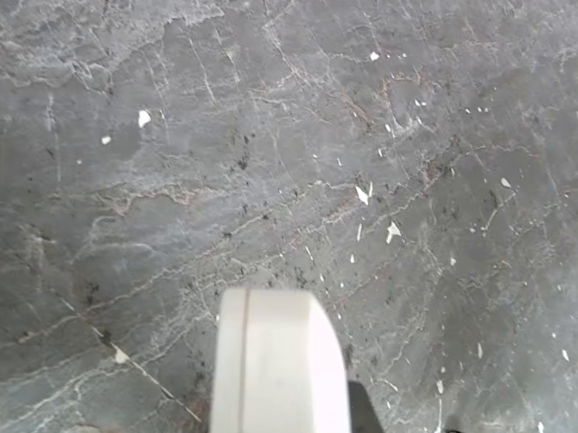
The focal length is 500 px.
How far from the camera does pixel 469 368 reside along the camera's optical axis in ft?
0.90

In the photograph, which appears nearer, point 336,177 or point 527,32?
point 336,177

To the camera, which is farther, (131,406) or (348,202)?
(348,202)

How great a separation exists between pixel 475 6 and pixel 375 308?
0.22 meters

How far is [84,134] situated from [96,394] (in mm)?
80

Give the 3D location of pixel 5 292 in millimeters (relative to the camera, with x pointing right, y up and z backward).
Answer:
(-86, -20, -157)

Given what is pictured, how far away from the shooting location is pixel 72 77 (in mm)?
174

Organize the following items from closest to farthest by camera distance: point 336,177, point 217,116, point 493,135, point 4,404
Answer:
point 4,404 → point 217,116 → point 336,177 → point 493,135

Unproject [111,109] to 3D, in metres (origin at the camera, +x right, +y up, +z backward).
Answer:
(-0.065, 0.038, -0.181)

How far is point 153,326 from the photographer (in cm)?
18.2

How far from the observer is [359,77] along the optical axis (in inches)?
10.17

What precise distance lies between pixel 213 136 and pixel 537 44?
30.6 centimetres

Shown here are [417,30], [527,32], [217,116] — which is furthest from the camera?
[527,32]

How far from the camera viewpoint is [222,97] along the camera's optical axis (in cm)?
20.9

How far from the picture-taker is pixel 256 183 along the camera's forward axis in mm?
213

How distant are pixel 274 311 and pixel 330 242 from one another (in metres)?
0.16

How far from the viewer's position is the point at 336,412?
7.2 centimetres

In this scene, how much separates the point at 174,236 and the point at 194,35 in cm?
8.0

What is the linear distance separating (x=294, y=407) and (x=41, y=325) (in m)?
0.12

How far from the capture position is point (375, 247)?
247mm

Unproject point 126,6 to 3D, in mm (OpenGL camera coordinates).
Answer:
(-64, 79, -189)

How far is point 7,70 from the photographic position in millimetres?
163

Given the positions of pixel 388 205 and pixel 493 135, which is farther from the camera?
pixel 493 135
